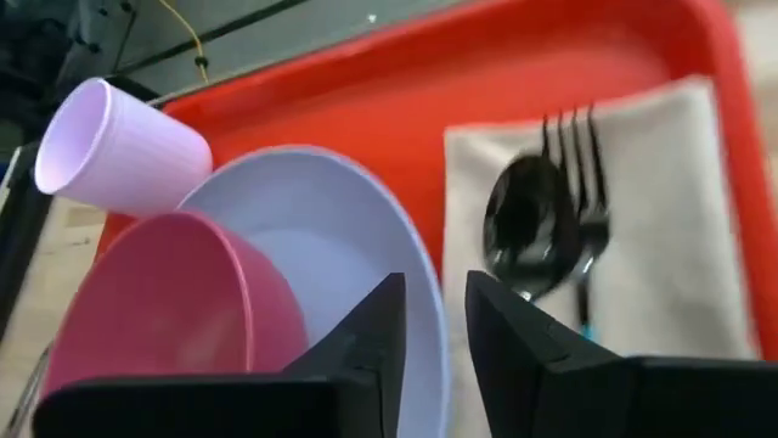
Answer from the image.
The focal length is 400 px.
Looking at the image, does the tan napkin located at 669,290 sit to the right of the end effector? Yes
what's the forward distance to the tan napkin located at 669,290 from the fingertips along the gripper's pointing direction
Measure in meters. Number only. 0.04
